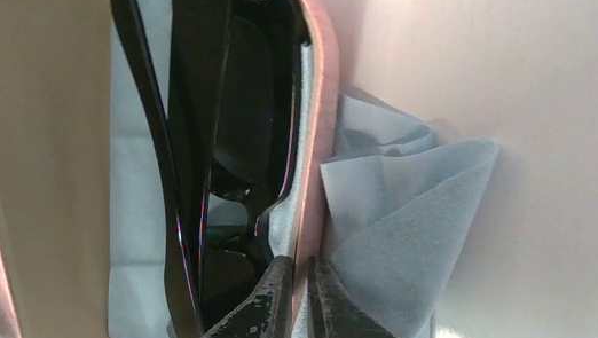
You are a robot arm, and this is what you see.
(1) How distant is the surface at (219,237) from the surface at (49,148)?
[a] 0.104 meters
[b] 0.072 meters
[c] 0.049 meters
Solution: c
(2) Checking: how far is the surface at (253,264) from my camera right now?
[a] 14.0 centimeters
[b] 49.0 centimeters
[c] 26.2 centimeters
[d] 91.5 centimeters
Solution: a
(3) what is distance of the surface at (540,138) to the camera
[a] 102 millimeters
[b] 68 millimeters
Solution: a
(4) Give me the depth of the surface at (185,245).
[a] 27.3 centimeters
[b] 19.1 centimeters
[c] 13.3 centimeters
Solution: c
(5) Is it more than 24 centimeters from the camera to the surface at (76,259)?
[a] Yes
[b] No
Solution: b
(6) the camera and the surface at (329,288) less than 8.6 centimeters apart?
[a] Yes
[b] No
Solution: b
